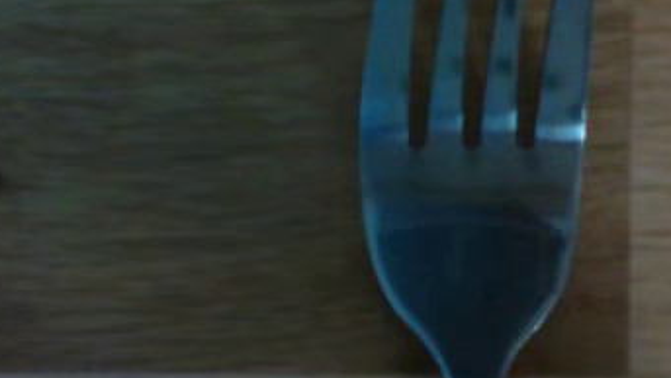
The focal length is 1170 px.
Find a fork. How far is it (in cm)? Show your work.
Position in the image: (468, 224)
Edges: (363, 203), (578, 218)
Span in pixels = √((578 - 363)² + (218 - 203)²) = 216 px
True span ≈ 2.7 cm
Depth = focal length · true span / span in pixels = 1170 · 2.7 / 216 = 14.6 cm
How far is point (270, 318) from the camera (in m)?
0.15
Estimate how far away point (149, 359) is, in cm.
15.5
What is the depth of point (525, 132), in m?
0.15
